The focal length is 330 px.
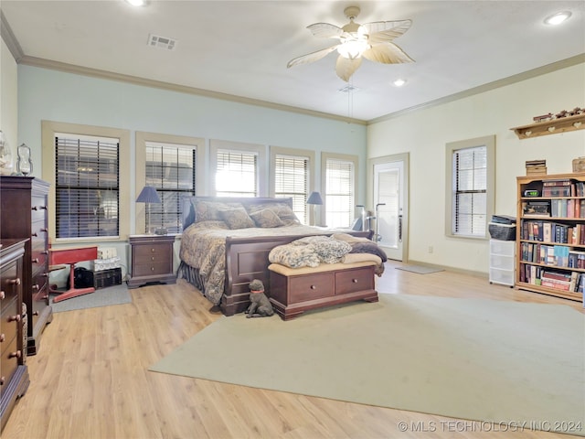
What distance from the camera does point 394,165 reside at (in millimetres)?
6633

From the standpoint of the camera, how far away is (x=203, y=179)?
534 cm

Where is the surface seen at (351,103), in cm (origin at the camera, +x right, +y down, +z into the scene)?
(107, -209, 594)

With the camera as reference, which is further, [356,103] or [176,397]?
[356,103]

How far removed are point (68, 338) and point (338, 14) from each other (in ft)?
12.4

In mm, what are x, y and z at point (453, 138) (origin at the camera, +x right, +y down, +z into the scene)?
(2704, -1356, 5500)

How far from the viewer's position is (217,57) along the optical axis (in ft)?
13.5

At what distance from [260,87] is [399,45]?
2208 mm

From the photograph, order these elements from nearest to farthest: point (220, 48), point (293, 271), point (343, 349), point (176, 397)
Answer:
1. point (176, 397)
2. point (343, 349)
3. point (293, 271)
4. point (220, 48)

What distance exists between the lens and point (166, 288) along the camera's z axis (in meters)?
4.39

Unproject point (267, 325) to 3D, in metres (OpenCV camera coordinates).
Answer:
(-0.23, 0.98, 3.06)

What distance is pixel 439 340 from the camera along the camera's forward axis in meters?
2.71

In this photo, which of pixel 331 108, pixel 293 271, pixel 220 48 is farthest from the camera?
pixel 331 108

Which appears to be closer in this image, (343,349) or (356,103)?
(343,349)

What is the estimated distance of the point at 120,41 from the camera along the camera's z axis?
12.2ft

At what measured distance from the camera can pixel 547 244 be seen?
418cm

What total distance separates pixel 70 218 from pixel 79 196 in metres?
0.32

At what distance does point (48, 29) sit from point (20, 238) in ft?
8.10

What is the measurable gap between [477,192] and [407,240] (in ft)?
5.15

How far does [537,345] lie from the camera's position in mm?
2631

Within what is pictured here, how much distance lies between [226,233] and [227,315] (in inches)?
41.4

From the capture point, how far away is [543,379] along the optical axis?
2.11 metres

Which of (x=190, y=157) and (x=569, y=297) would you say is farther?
(x=190, y=157)
